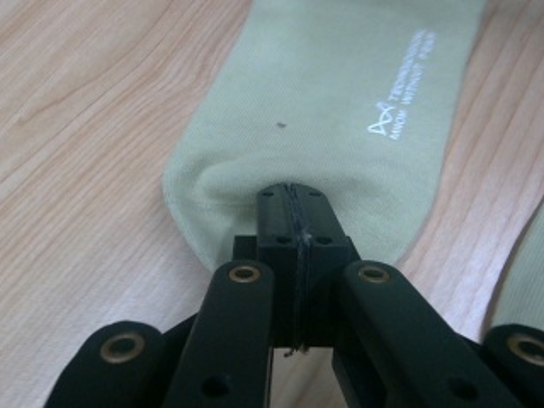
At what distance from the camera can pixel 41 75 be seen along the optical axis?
146 mm

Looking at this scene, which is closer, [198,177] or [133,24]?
[198,177]

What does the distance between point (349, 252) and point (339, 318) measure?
1.4 cm

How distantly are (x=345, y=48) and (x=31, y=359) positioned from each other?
0.14 m

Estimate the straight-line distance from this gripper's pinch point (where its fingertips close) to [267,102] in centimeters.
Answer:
4.1

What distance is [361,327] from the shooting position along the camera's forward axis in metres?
0.06

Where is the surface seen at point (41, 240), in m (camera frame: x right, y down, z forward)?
(-0.076, 0.012, 0.118)

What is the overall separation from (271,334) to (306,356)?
0.05 metres

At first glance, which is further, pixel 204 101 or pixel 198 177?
pixel 204 101

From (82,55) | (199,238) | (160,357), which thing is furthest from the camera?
(82,55)

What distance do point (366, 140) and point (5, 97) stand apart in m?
0.14

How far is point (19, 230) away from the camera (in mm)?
120

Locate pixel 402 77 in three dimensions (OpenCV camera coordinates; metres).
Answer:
(0.041, -0.040, 0.120)

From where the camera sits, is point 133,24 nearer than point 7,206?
No

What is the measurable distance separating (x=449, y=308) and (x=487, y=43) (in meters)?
0.10

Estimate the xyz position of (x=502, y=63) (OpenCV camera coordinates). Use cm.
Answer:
(8.2, -5.0, 13.4)

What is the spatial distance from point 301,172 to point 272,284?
4.5cm

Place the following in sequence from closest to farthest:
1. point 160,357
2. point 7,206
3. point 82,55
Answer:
point 160,357, point 7,206, point 82,55

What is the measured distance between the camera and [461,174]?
0.12 meters

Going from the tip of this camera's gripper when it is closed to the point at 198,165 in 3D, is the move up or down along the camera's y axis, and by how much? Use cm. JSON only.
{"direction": "up", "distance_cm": 1.9}

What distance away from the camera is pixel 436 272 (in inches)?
4.24

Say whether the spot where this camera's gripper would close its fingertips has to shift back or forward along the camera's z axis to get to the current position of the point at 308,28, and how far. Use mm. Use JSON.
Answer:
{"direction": "forward", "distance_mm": 19}

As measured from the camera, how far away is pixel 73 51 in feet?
0.49

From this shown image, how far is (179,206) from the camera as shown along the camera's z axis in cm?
10.3

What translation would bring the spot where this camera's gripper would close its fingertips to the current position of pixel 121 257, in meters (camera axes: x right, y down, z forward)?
(-0.051, 0.009, 0.000)

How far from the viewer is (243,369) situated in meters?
0.05

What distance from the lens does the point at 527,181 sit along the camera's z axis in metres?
0.12
